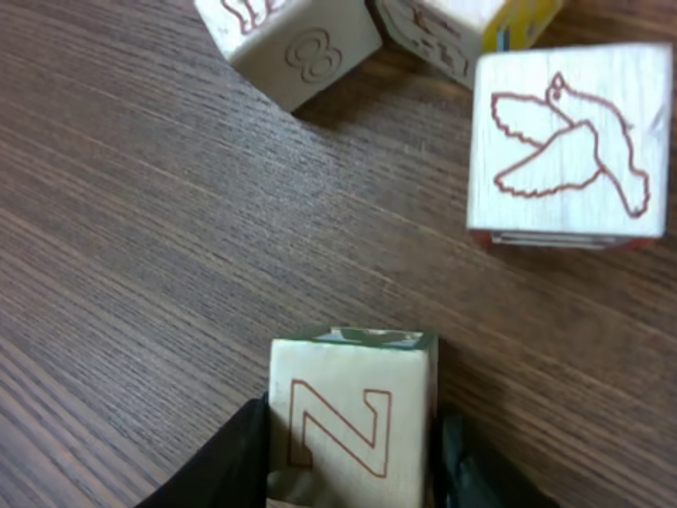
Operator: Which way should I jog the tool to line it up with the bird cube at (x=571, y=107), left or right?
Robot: It's right for the bird cube at (x=571, y=107).
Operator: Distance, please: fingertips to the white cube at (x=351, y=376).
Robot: 16 mm.
